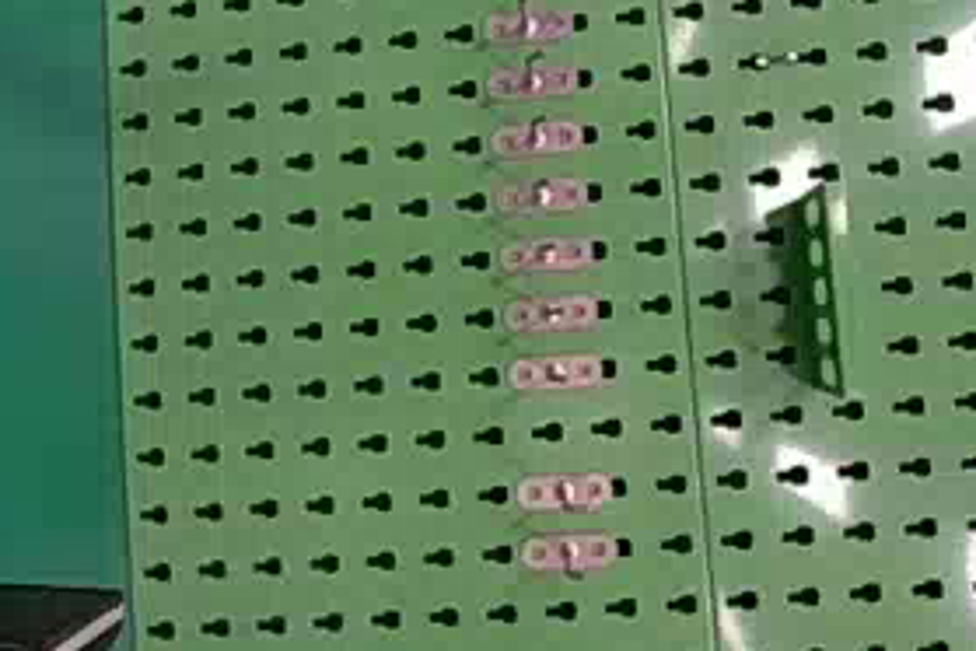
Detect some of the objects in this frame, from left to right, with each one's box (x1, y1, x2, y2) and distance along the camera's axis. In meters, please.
- pink plastic clip: [486, 10, 574, 46], 0.657 m
- pink plastic clip: [490, 63, 581, 102], 0.656 m
- pink plastic clip: [493, 122, 588, 158], 0.653 m
- pink plastic clip: [497, 178, 591, 217], 0.650 m
- pink plastic clip: [504, 238, 602, 273], 0.644 m
- pink plastic clip: [507, 298, 602, 332], 0.645 m
- pink plastic clip: [511, 354, 609, 392], 0.643 m
- pink plastic clip: [518, 472, 616, 514], 0.633 m
- pink plastic clip: [521, 532, 619, 578], 0.629 m

